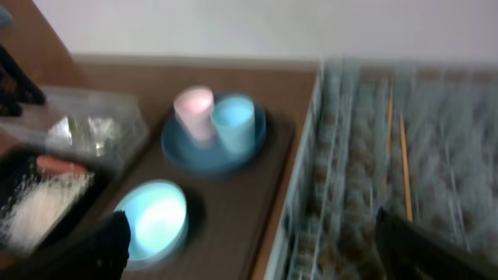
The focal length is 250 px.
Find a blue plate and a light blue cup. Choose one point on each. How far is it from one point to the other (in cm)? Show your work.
Blue plate: pixel (208, 159), depth ≈ 48.1 cm
Light blue cup: pixel (152, 205), depth ≈ 41.3 cm
Difference in the image plane ≈ 10.7 cm
Depth difference = 48.1 − 41.3 = 6.8 cm
Distance = √(difference in the image plane² + depth difference²) = √(10.7² + 6.8²) = 12.7 cm
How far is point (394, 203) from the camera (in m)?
0.350
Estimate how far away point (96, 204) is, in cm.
45.1
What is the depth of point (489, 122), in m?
0.402
